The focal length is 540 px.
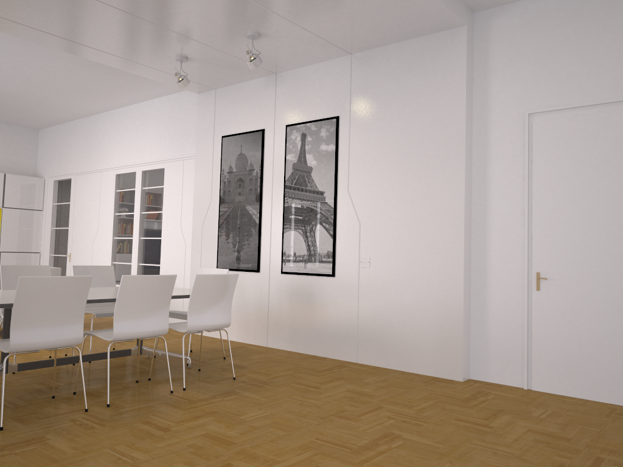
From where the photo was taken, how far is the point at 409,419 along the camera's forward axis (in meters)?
3.71

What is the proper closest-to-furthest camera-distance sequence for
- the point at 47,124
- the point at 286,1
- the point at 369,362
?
the point at 286,1 → the point at 369,362 → the point at 47,124

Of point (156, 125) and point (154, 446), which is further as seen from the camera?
point (156, 125)

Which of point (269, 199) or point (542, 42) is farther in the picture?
point (269, 199)

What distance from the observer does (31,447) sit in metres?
2.99

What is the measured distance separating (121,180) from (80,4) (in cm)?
446

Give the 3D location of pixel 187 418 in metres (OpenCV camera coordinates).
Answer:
(-0.83, 1.31, 3.60)

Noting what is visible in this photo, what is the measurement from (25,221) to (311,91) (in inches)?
278

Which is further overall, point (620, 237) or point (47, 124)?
point (47, 124)

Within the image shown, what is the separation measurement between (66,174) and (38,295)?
293 inches

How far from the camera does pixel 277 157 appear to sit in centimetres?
653

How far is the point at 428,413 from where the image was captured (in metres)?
3.87

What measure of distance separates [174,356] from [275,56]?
11.1 ft

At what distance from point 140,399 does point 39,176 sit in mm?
8343

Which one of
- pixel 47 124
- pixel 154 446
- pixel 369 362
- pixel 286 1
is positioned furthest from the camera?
pixel 47 124

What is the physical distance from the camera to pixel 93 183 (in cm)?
952

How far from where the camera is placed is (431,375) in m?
5.09

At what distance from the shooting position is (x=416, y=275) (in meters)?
5.26

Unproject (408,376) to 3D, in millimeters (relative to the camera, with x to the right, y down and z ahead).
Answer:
(907, 1445, 5043)

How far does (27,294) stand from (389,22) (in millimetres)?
3841

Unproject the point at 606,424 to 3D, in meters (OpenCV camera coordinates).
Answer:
(2.03, 1.40, 3.72)

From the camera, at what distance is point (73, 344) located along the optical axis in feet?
12.0

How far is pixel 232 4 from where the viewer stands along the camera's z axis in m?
4.82
